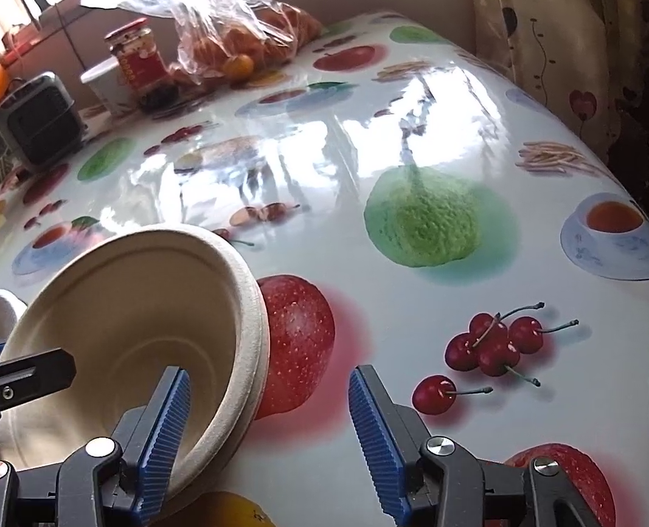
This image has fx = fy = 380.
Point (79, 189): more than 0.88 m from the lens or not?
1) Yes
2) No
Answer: 2) No
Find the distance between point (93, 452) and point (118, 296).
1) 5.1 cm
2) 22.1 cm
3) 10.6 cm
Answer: 3) 10.6 cm
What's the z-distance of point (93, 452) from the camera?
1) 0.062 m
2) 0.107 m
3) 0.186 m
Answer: 1) 0.062 m
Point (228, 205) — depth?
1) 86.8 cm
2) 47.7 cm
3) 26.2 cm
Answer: 3) 26.2 cm
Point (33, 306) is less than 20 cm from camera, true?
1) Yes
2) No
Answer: 1) Yes
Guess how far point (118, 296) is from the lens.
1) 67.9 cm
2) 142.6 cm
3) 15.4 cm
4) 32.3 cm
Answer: 3) 15.4 cm
